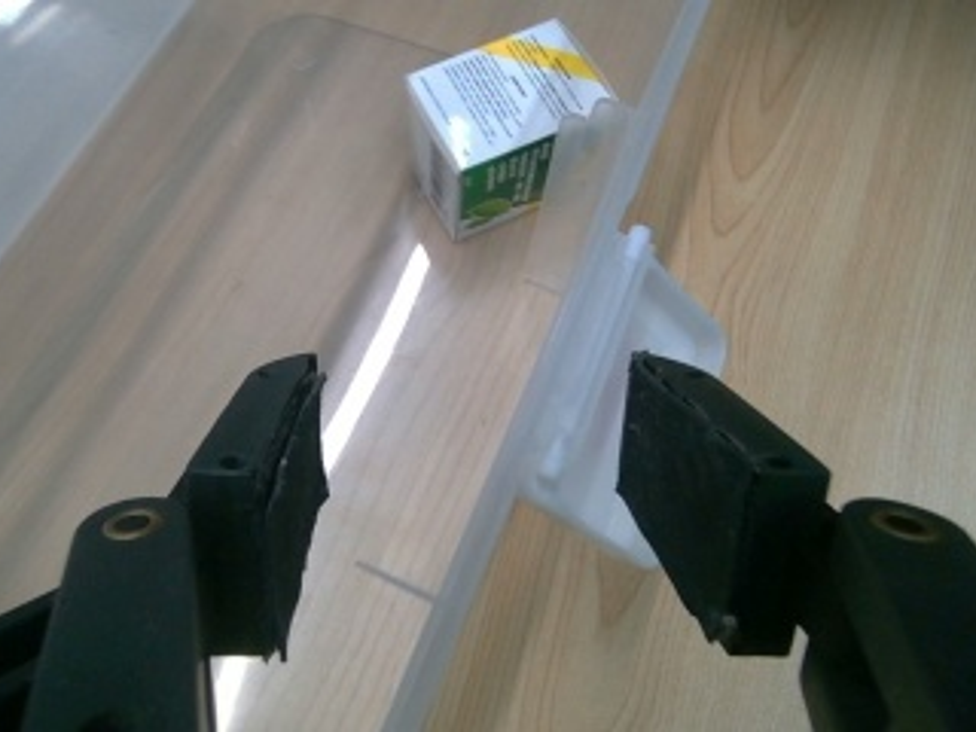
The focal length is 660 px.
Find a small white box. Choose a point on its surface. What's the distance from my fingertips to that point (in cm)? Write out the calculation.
Where the fingertips would meet: pixel (459, 410), depth ≈ 11.4 cm
Small white box: pixel (495, 99), depth ≈ 22.7 cm
Ahead = object depth − fingertip depth = 22.7 − 11.4 = 11.3 cm
Right of the fingertips ≈ 2.2 cm
Down from the fingertips ≈ -10.0 cm
Straight-line distance = √(ahead² + right² + down²) = √(11.3² + 2.2² + (-10.0)²) = 15.2 cm
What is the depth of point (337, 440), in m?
0.240
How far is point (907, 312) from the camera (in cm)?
24.7
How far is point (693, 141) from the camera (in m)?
0.277
